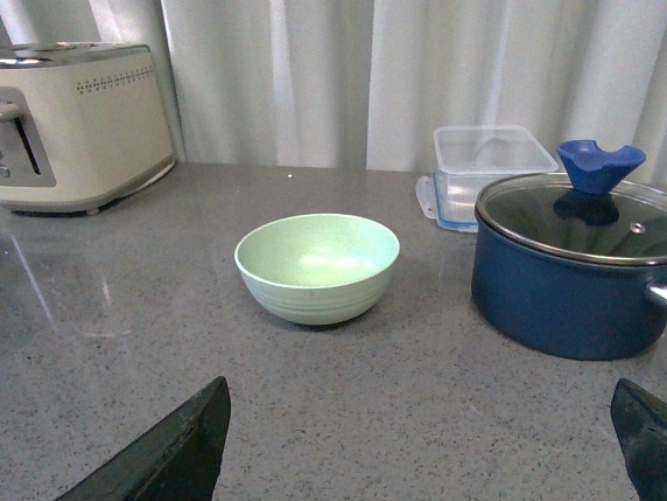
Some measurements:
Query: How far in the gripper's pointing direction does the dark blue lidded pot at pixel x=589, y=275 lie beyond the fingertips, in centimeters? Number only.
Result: 18.9
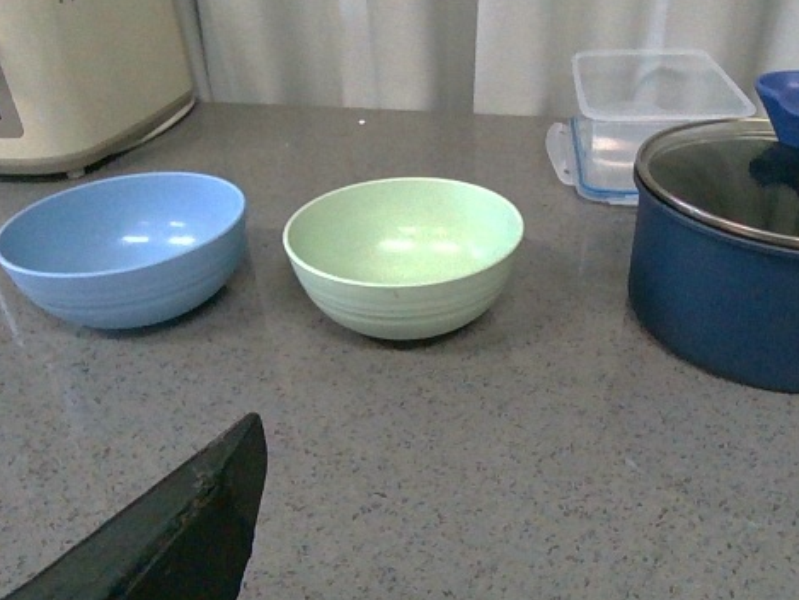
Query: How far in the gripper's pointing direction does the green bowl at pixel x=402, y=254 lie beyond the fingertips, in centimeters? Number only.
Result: 30.9
